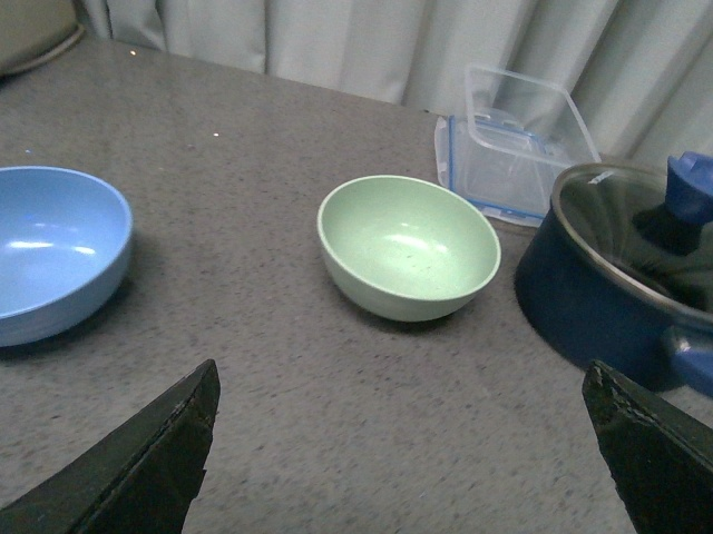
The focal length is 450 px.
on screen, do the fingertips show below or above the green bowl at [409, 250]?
In the image, the fingertips are below the green bowl at [409, 250].
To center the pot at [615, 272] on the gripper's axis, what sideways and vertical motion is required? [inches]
It's 6.1in right and 2.7in down.
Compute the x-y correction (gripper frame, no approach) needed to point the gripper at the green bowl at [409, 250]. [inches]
Move the gripper 1.4in right and 4.2in down.
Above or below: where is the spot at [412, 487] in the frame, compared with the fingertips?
The spot at [412, 487] appears below the fingertips in the frame.
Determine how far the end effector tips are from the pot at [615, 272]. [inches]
9.4in, roughly.
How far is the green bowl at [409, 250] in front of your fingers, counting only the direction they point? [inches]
The green bowl at [409, 250]: 10.6in.
